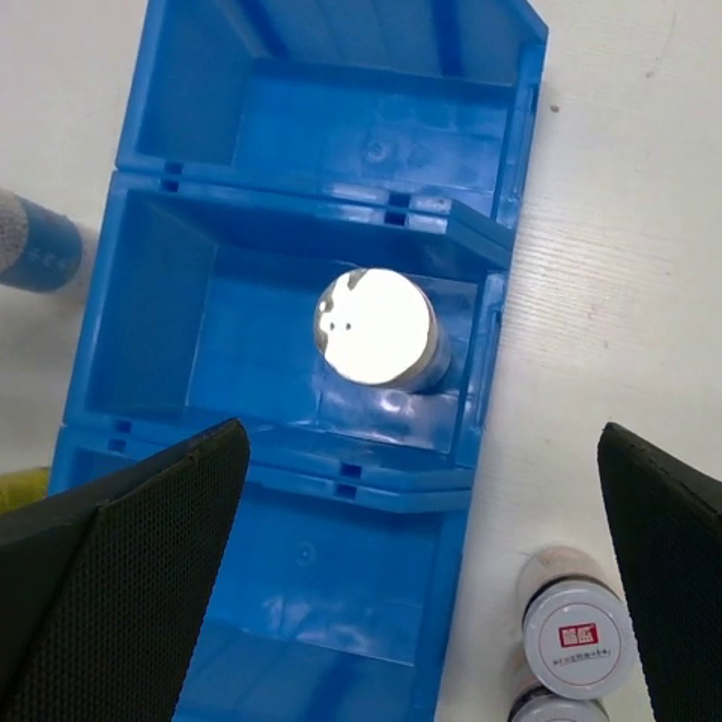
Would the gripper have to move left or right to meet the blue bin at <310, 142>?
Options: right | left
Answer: left
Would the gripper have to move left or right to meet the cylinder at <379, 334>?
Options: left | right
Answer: left
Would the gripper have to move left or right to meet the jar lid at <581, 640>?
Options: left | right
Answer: right
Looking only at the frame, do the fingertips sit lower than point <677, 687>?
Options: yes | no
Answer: no
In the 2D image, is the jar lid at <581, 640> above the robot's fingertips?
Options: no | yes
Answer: no
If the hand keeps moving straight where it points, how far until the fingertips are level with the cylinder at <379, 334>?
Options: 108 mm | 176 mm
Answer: 108 mm
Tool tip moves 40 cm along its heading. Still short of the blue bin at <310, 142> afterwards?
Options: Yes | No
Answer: No
